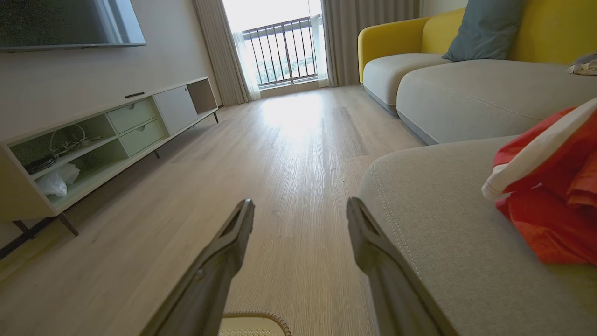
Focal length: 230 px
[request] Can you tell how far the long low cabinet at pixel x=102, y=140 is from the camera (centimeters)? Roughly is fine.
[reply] 127
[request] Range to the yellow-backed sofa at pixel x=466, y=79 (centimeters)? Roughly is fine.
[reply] 90
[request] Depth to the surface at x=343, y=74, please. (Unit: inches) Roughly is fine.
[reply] 128
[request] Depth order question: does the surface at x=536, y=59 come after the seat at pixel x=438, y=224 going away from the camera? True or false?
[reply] true
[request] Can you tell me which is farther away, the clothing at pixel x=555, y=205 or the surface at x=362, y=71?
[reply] surface at x=362, y=71
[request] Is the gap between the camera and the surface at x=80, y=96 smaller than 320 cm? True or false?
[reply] true
